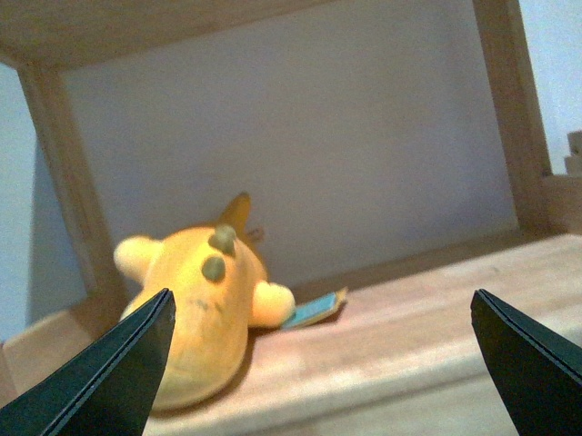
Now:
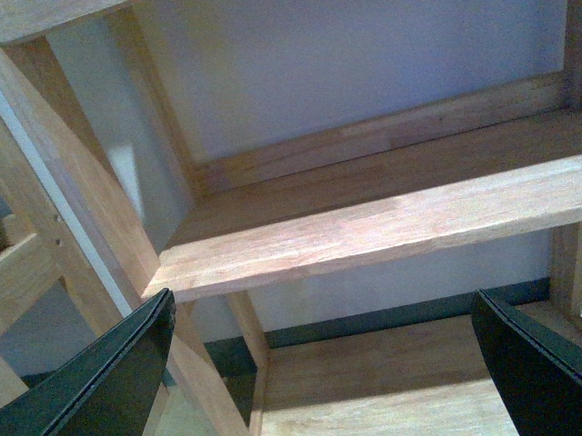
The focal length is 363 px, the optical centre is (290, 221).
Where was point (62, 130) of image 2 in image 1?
out of view
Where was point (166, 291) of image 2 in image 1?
on the gripper
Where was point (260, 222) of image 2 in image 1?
out of view
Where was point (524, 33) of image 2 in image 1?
hidden
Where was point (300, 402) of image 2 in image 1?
out of view
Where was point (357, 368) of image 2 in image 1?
out of view
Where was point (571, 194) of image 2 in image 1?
out of view
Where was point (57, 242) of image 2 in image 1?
out of view
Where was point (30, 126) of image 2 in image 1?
out of view
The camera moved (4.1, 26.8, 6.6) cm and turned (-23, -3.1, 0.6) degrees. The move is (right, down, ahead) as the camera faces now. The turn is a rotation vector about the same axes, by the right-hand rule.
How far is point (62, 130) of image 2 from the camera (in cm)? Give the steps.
In image 1: out of view, so can't triangulate
Estimated depth ~ 31.9 cm
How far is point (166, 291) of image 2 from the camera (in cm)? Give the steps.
In image 1: it moves with the camera, so can't triangulate
Estimated depth ~ 9.7 cm
